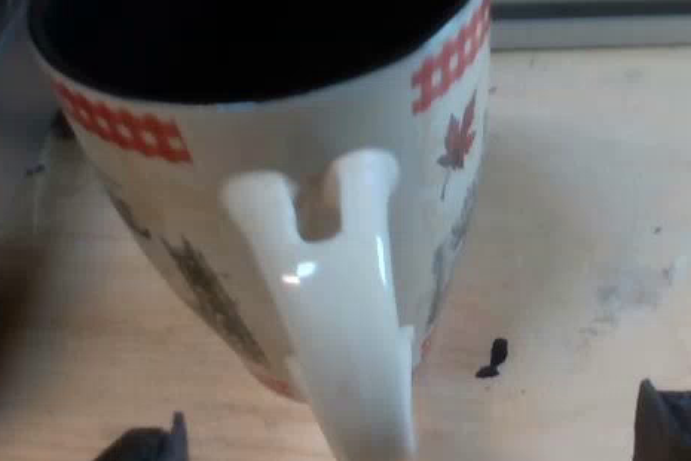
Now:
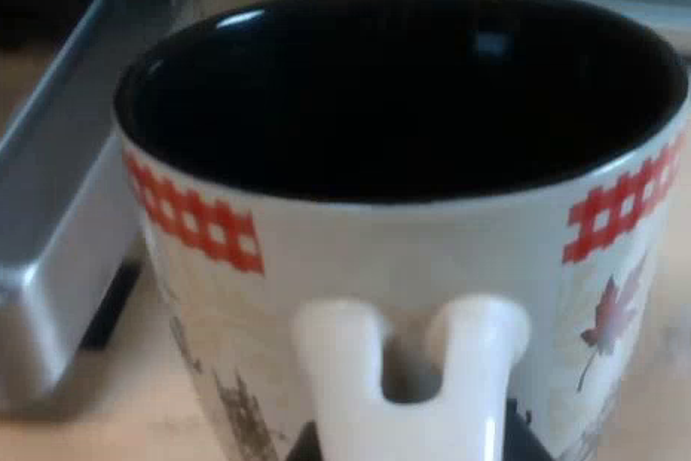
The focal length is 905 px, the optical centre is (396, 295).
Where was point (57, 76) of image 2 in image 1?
out of view
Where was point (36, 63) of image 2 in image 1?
out of view
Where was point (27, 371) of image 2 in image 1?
out of view
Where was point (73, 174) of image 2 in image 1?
out of view
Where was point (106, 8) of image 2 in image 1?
out of view
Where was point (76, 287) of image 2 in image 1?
out of view
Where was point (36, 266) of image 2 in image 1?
out of view
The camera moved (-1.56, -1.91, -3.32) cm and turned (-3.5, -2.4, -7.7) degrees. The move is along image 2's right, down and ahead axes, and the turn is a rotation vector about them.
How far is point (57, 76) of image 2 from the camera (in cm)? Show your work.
In image 1: out of view, so can't triangulate
Depth by eye ≈ 26.9 cm
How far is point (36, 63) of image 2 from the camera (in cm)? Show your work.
In image 1: out of view, so can't triangulate
Depth by eye ≈ 27.3 cm
